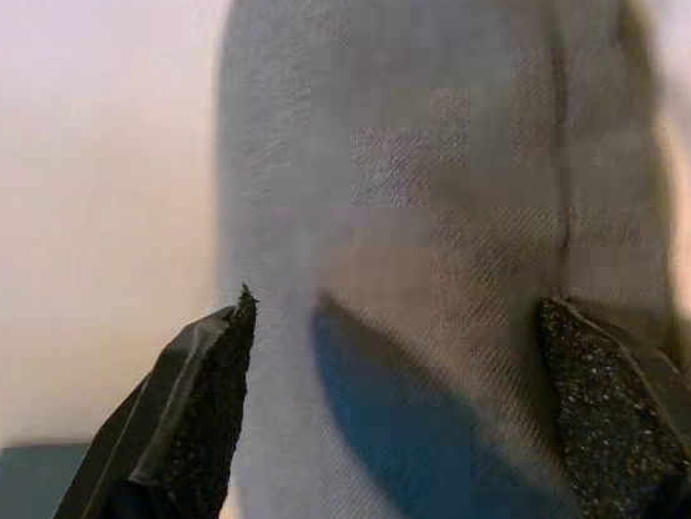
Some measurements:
<question>i need the depth for pixel column 435, row 320
Give it in meters.</question>
<answer>0.106m</answer>
<question>distance from camera to pixel column 80, row 494 in meters?</question>
<answer>0.066m</answer>
<question>which one is more distant pixel column 262, row 99 or pixel column 479, row 223</question>
<answer>pixel column 262, row 99</answer>
<question>What is the distance between the camera and pixel column 554, row 342 in meters?</question>
<answer>0.098m</answer>
<question>How much distance separates the camera from pixel column 428, row 217 in meters?</question>
<answer>0.110m</answer>
<question>I'm wondering how far pixel column 80, row 494 is from pixel column 504, row 59. Give it in meters.</question>
<answer>0.114m</answer>
<question>What's the depth to pixel column 504, row 59 in meters?</question>
<answer>0.113m</answer>
<question>How far do you reckon pixel column 554, row 342 is from pixel column 435, row 320 in meters?</question>
<answer>0.024m</answer>
